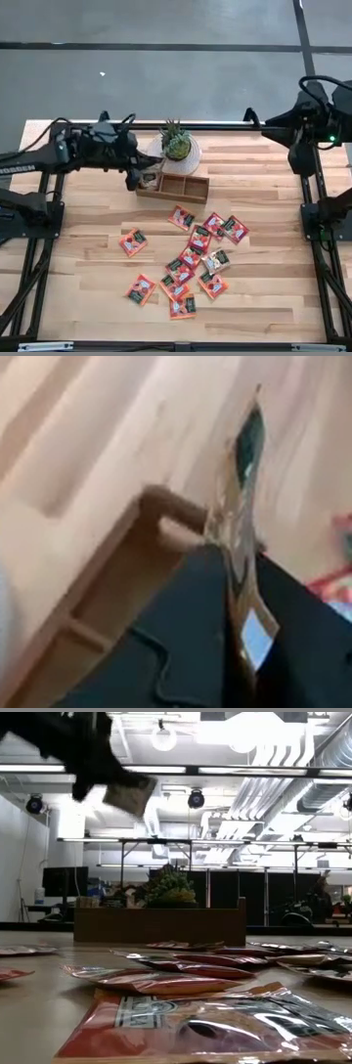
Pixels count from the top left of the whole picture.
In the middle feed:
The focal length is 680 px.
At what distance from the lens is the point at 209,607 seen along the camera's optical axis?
0.083 metres

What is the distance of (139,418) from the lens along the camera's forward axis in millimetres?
464

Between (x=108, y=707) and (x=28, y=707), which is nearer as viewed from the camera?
(x=108, y=707)

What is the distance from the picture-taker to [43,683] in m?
0.330

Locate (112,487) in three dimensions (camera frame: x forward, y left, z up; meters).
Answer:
(0.423, 0.039, 0.028)

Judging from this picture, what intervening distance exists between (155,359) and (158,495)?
0.194 metres

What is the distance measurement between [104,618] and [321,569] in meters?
0.143

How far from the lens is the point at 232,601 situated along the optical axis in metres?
0.088

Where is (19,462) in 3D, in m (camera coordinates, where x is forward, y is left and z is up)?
(0.416, 0.095, 0.043)

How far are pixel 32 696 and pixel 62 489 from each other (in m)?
0.133

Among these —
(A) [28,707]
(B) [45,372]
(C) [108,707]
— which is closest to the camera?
(C) [108,707]

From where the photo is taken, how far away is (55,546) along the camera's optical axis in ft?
1.275

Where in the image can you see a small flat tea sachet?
(243,485)

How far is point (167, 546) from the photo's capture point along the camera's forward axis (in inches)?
14.43

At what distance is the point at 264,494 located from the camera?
451mm

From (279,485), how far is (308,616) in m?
0.384

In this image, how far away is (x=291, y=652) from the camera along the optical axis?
7.4cm

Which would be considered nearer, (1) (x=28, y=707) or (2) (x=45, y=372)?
(1) (x=28, y=707)
